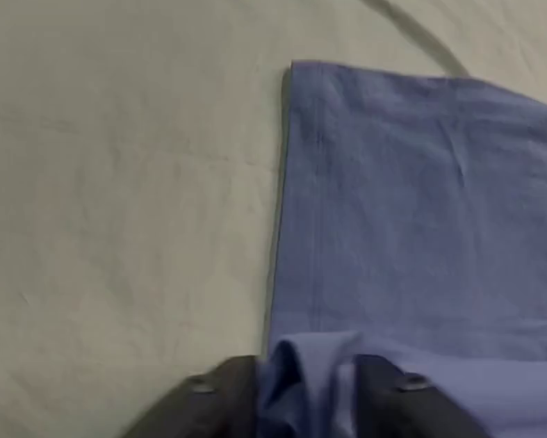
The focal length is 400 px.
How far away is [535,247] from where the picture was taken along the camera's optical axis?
0.572 ft

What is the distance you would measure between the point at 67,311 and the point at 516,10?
1.396 ft

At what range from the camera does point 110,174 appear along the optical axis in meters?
0.200

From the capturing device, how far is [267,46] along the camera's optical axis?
0.823 ft

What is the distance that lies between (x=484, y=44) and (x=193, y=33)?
0.738 ft

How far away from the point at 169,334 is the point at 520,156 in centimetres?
21.4

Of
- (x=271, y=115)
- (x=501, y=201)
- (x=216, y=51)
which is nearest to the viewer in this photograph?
(x=501, y=201)

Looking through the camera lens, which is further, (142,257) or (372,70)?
(372,70)

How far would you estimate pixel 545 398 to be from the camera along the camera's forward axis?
0.416ft

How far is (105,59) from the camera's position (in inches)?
9.79

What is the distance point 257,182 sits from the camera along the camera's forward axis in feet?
0.646

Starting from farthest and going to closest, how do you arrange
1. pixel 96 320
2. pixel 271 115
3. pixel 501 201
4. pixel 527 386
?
pixel 271 115, pixel 501 201, pixel 96 320, pixel 527 386

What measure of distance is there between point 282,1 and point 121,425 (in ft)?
0.982

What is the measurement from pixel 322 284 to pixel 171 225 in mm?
76

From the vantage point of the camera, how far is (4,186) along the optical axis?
0.197 metres

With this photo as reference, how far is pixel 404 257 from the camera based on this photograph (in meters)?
0.174

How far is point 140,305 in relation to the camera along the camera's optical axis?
16.7 cm

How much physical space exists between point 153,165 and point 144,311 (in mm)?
78

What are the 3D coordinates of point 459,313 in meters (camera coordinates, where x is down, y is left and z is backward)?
(0.044, -0.082, -0.161)

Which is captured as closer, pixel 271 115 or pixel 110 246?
pixel 110 246

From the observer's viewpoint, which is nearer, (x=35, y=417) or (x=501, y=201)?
(x=35, y=417)

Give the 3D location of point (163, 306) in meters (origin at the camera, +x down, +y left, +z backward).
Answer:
(0.038, 0.048, -0.166)

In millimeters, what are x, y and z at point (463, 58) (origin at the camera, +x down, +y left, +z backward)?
(-116, -137, -247)
